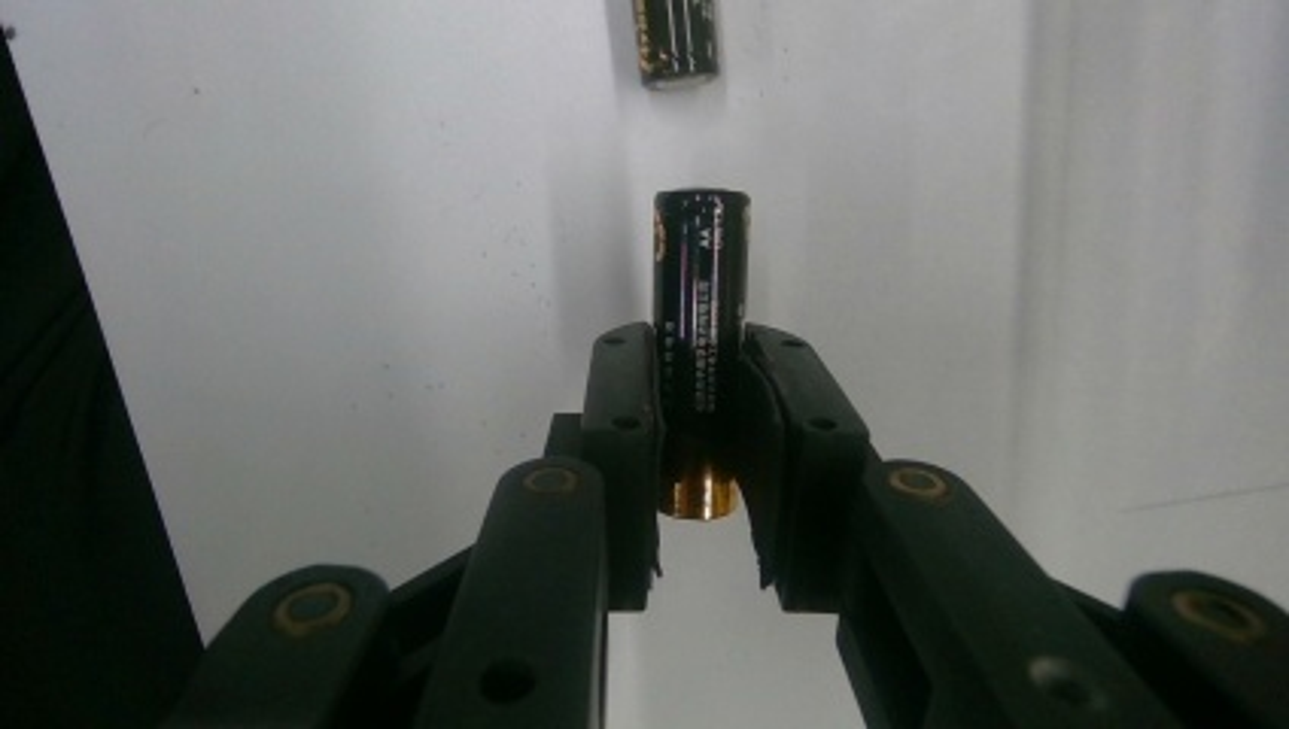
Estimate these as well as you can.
Q: I'd like the real length of the black-and-gold battery at pixel (x=700, y=217), please.
A: approximately 0.049 m
